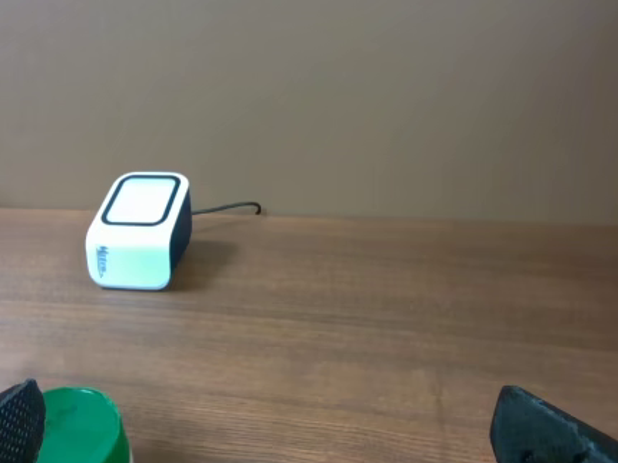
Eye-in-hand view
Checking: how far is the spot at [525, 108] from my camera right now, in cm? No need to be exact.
56 cm or so.

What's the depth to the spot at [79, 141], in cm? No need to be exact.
It's 61 cm away.

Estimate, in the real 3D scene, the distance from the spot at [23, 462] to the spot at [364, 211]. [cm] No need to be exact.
Close to 57 cm.

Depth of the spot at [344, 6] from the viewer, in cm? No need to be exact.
Around 52 cm.

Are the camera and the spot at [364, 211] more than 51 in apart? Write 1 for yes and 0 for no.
0

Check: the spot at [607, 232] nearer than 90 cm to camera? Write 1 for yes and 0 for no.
1

